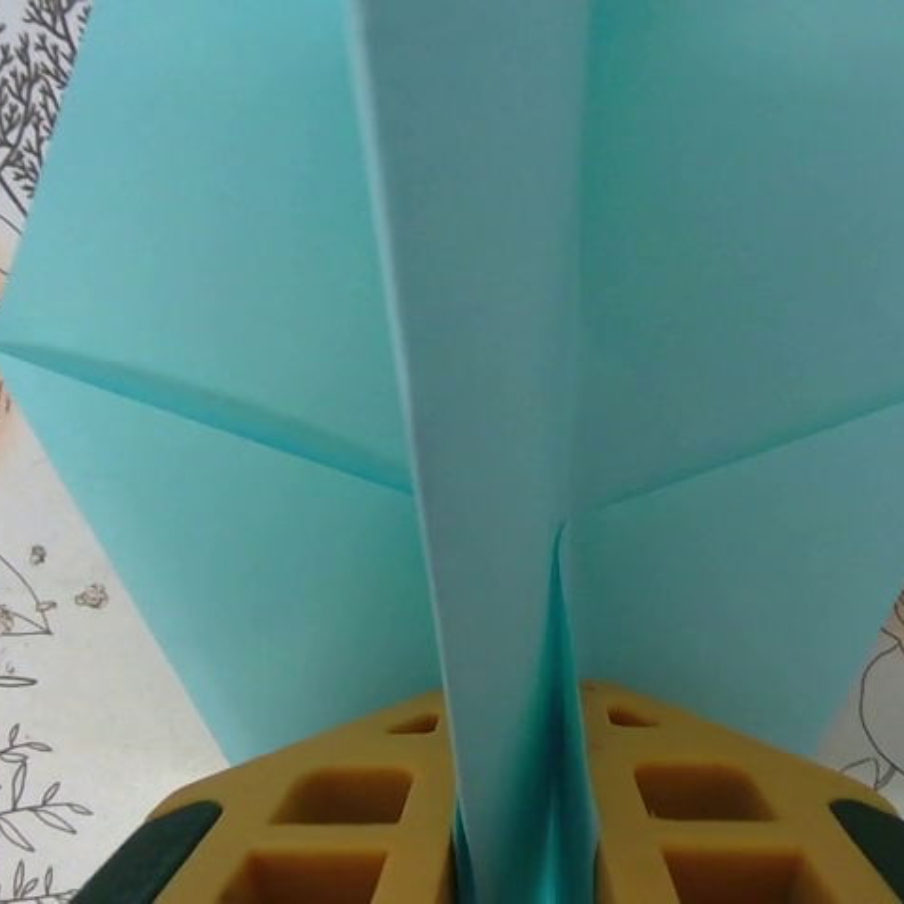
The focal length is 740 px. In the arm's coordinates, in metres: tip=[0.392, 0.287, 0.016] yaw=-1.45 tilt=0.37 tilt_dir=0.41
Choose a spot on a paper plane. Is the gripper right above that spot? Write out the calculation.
Paper plane: at (516, 283)
Spot straight below the gripper: (522, 721)
Offset right in the image ≈ 0.002 m
Offset up in the image ≈ 0.051 m
Image right, in the arm's axes = (cos(yaw), sin(yaw)) = (cos(-1.45), sin(-1.45)) = (0.121, -0.993)
Image up, in the arm's axes = (-sin(yaw), cos(yaw)) = (0.993, 0.121)
Move = offset right · image right + offset up · image up = 0.002 · (0.121, -0.993) + 0.051 · (0.993, 0.121) = (0.051, 0.004) m
Goal = tip + move = (0.392, 0.287) + (0.051, 0.004) = (0.443, 0.291) m
Distance to move = √(0.051² + 0.004²) = 0.051 m
Lined up (within 0.02 m)? 0.051 ≥ 0.02, so no
